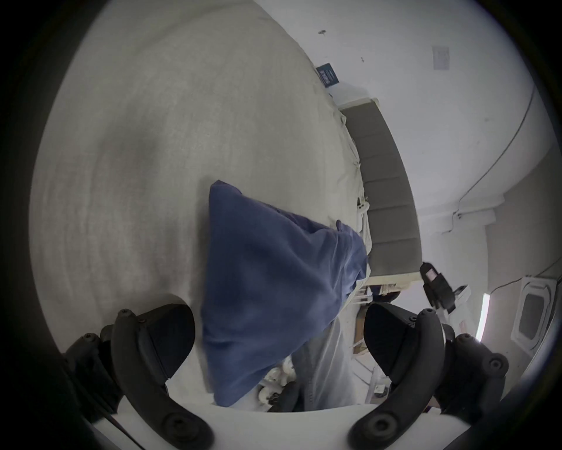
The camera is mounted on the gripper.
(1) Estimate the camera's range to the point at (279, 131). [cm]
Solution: approximately 19.2 cm
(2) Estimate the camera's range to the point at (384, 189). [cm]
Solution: approximately 73.5 cm
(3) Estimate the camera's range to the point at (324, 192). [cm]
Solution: approximately 32.2 cm
